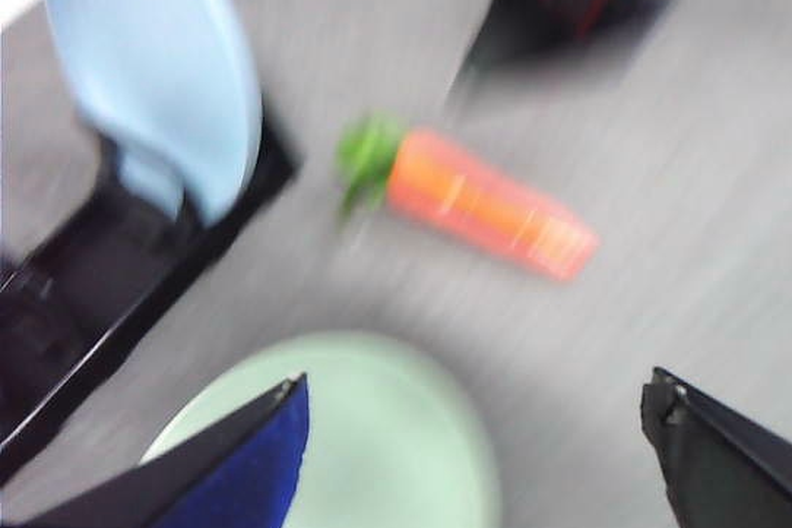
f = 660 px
Operator: Before grasping the plate at pixel (367, 479), does the gripper need to go left?
Robot: yes
Operator: Tell me the along-axis distance from the gripper's tips to the carrot at pixel (482, 206).
Robot: 28.3 cm forward.
Operator: what sideways move puts the gripper in line with the carrot at pixel (482, 206)?
Robot: 0.3 cm to the right, approximately.
Operator: Distance the end effector must still advance to draw even with the plate at pixel (367, 479)?
Robot: It's 18.0 cm.
Operator: In the wrist-mounted camera's picture, how far above or below the tool's aim does the plate at pixel (367, 479) appear?
Robot: That's 16.6 cm down, gripper frame.
